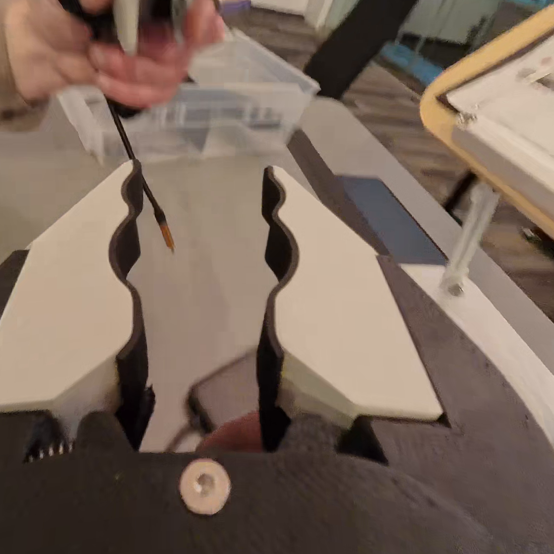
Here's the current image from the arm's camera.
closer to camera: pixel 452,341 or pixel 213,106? pixel 452,341
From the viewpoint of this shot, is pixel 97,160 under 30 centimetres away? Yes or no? no
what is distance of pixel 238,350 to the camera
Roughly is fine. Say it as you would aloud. thirty-two centimetres
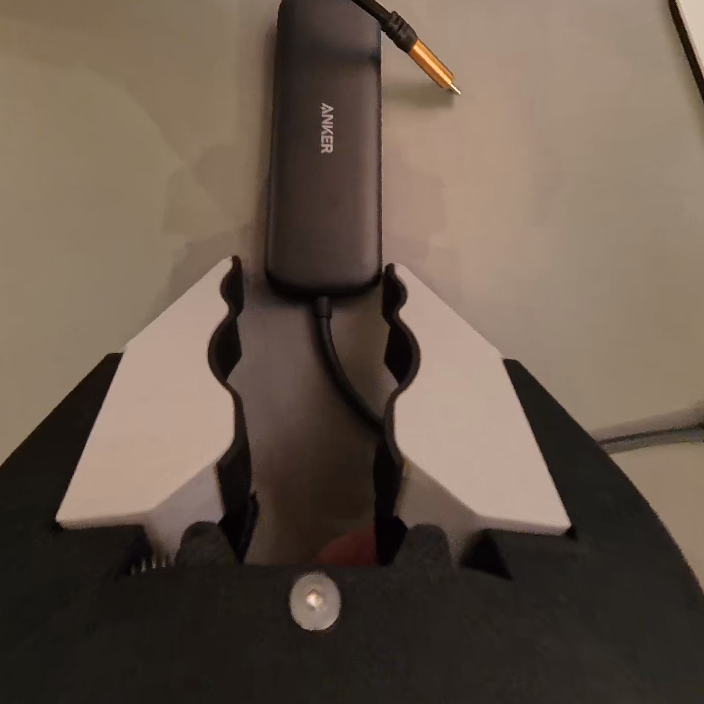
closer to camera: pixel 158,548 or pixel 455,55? pixel 158,548
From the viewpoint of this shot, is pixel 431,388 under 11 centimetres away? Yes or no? yes
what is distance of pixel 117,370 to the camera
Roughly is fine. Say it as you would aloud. eight centimetres
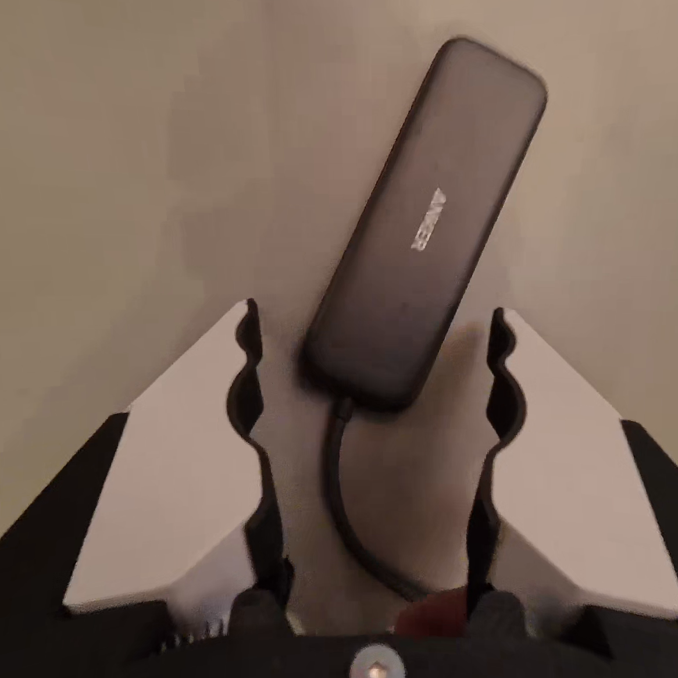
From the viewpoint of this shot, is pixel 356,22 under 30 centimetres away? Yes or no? yes
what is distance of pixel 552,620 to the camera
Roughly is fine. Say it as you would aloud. six centimetres
